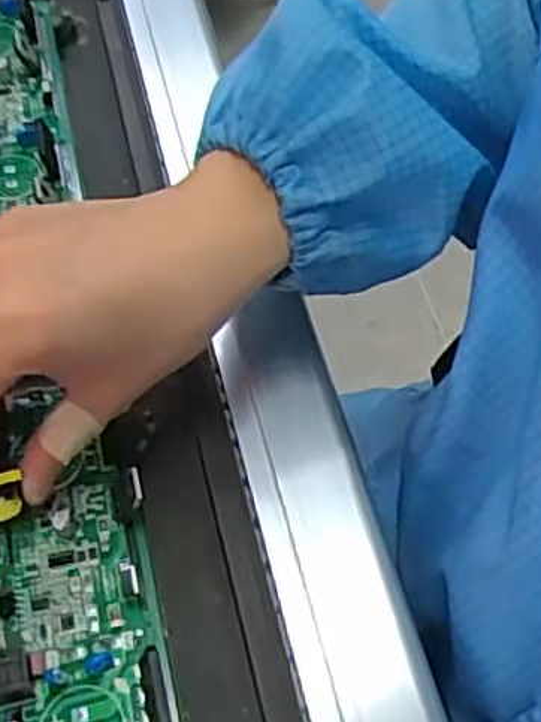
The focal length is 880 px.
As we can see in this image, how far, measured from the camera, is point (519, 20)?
37.0 centimetres

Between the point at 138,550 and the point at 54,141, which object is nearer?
the point at 138,550

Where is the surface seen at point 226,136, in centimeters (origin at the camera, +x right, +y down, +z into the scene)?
(-1.7, -8.6, 33.5)

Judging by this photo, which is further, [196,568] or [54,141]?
[54,141]

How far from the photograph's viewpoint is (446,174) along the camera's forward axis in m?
0.335

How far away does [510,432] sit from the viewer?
344 millimetres

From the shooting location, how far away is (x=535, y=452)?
29.0cm

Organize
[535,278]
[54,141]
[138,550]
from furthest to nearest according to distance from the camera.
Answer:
[54,141], [138,550], [535,278]

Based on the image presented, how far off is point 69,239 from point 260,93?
0.294 ft

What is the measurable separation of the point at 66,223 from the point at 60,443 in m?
0.083

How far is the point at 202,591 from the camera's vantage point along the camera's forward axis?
1.148 feet

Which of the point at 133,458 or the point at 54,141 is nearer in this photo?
the point at 133,458

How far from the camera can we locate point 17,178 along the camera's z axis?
1.497 feet

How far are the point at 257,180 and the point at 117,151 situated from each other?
0.166 m

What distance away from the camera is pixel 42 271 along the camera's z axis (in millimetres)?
296

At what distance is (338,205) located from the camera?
32.7 centimetres

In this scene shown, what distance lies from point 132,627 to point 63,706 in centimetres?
3.6

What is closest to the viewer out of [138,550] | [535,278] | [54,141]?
[535,278]

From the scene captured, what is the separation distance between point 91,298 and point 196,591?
0.415 ft

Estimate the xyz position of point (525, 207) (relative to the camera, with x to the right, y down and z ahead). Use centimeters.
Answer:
(9.2, -5.6, 31.5)

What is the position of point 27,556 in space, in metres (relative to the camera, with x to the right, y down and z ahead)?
(-0.095, 0.076, 0.352)

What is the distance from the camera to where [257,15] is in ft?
5.808

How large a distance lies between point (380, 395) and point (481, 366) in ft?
0.808
